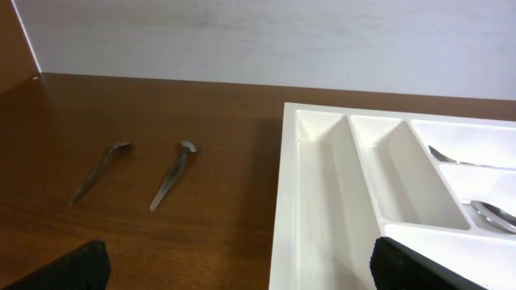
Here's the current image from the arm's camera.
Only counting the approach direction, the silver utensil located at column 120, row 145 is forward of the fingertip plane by 31 centimetres.
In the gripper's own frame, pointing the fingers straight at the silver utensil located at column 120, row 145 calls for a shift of 18 centimetres to the left and 10 centimetres down.
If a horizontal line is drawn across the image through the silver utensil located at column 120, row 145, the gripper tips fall below it.
